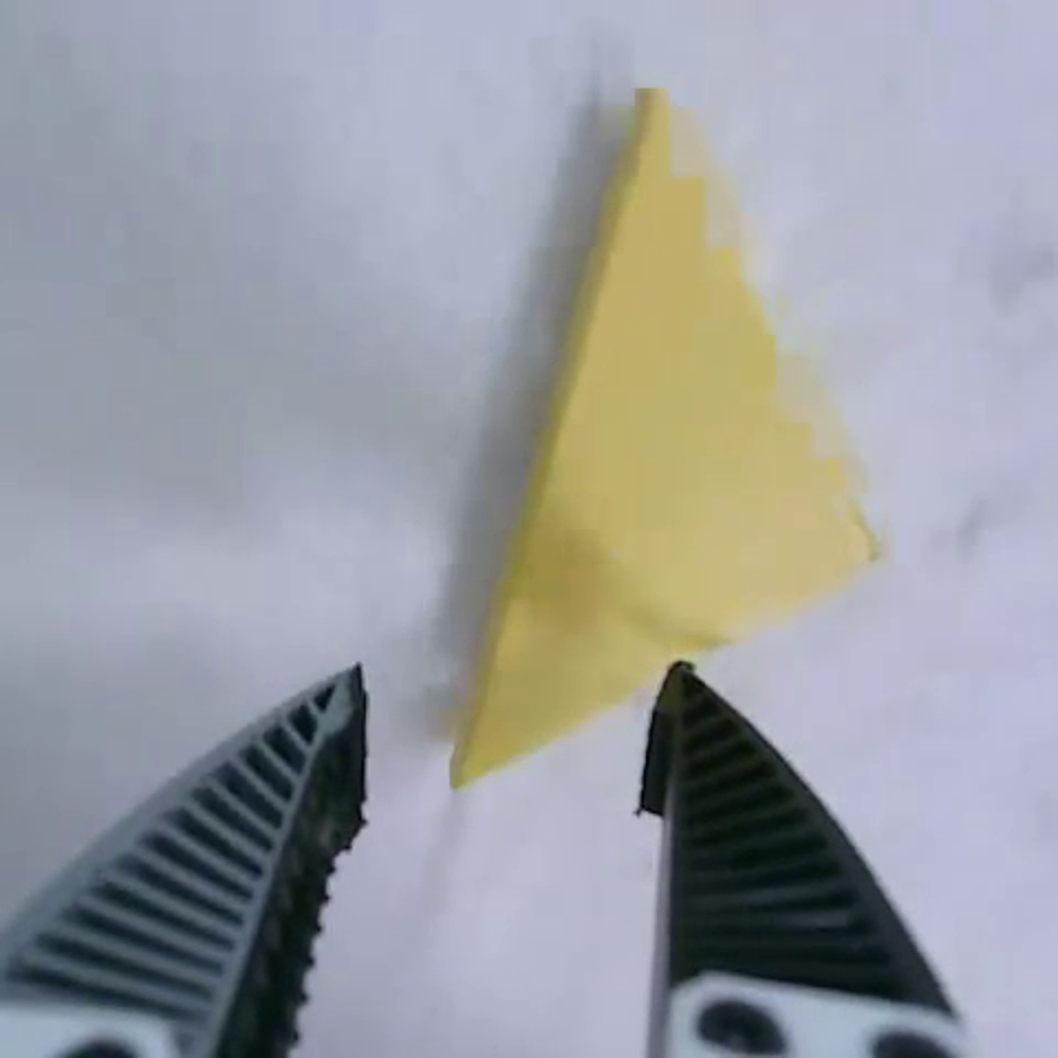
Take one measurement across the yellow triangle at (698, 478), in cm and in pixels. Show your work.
Actual span ≈ 4.8 cm
Endpoints: (548, 435), (861, 525)
Span in pixels = √((861 - 548)² + (525 - 435)²) = 326 px
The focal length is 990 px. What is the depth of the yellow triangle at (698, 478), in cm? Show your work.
Distance from the camera = focal length · actual span / span in pixels = 990 · 4.8 / 326 = 14.6 cm
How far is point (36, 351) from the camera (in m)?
0.14
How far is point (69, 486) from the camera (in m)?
0.15
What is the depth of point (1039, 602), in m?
0.15
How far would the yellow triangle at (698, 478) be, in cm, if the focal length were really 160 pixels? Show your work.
Distance from the camera = focal length · actual span / span in pixels = 160 · 4.8 / 326 = 2.4 cm
